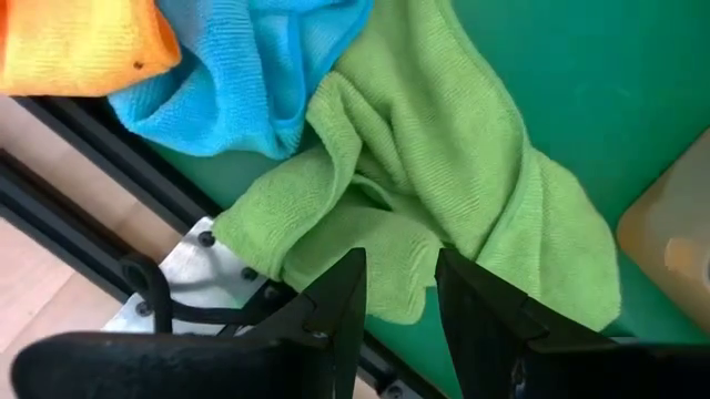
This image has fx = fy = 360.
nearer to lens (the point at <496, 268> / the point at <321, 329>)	point at <321, 329>
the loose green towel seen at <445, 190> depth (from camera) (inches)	7.2
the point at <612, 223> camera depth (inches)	9.4
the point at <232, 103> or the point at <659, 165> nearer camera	point at <232, 103>
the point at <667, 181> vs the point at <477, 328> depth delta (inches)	6.1
